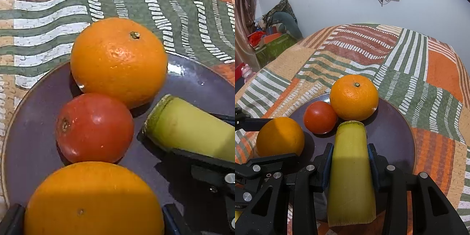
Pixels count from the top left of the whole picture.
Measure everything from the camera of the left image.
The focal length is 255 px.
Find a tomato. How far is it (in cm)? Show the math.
Pixel: (94, 126)
Edge pixels: (56, 128), (134, 128)
Size in pixels = 134 − 56 = 78 px
Actual size ≈ 4.5 cm
Distance from the camera = focal length × actual size ÷ size in pixels = 255 × 4.5 ÷ 78 = 14.7 cm
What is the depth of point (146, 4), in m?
0.25
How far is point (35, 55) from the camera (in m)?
0.21
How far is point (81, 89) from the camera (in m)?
0.16
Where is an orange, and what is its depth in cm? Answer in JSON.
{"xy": [94, 228], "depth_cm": 8.9}
